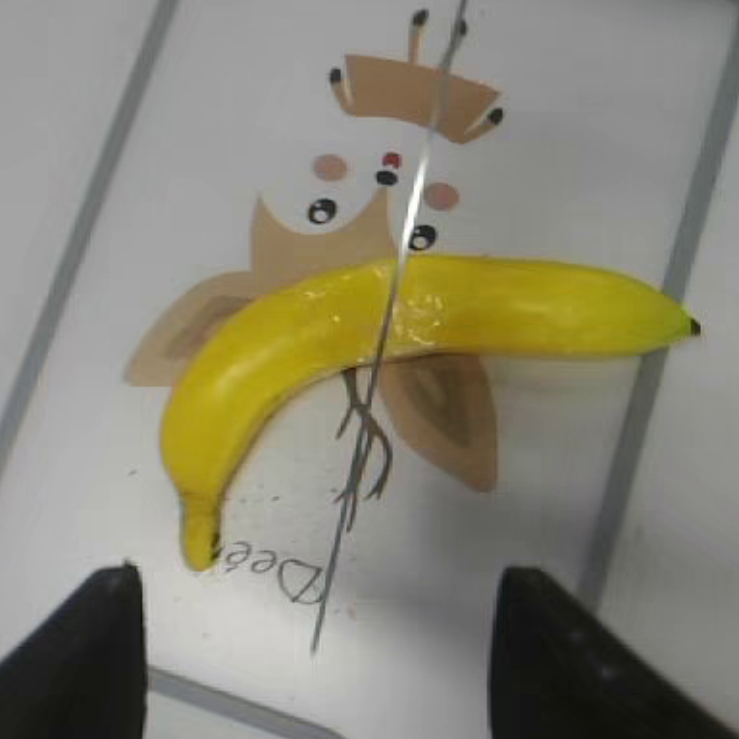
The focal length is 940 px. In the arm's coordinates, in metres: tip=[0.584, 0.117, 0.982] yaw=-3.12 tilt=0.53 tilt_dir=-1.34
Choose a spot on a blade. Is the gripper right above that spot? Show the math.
Blade: at (364, 437)
Where the gripper would land: (380, 583)
Offset right in the picture ≈ -0.006 m
Offset up in the picture ≈ 0.051 m
Picture right, in the arm's axes = (cos(yaw), sin(yaw)) = (cos(-3.12), sin(-3.12)) = (-1.000, -0.022)
Picture up, in the arm's axes = (-sin(yaw), cos(yaw)) = (0.022, -1.000)
Move = offset right * picture right + offset up * picture up = -0.006 * (-1.000, -0.022) + 0.051 * (0.022, -1.000) = (0.007, -0.051) m
Goal = tip + move = (0.584, 0.117) + (0.007, -0.051) = (0.591, 0.066) m
Length of the move = sqrt(0.007^2 + (-0.051)^2) = 0.051 m
Lined up (within 0.02 m)? 0.051 >= 0.02, so no
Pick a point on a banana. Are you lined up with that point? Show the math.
Banana: at (305, 331)
Where the gripper would land: (380, 583)
Offset right in the picture ≈ -0.023 m
Offset up in the picture ≈ 0.083 m
Picture right, in the arm's axes = (cos(yaw), sin(yaw)) = (cos(-3.12), sin(-3.12)) = (-1.000, -0.022)
Picture up, in the arm's axes = (-sin(yaw), cos(yaw)) = (0.022, -1.000)
Move = offset right * picture right + offset up * picture up = -0.023 * (-1.000, -0.022) + 0.083 * (0.022, -1.000) = (0.025, -0.082) m
Goal = tip + move = (0.584, 0.117) + (0.025, -0.082) = (0.609, 0.035) m
Length of the move = sqrt(0.025^2 + (-0.082)^2) = 0.086 m
Lined up (within 0.02 m)? 0.086 >= 0.02, so no
